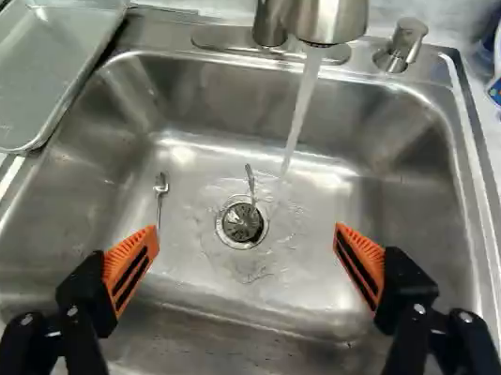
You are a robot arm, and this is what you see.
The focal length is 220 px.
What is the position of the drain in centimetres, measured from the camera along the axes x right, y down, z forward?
(-0.6, 10.3, 46.3)
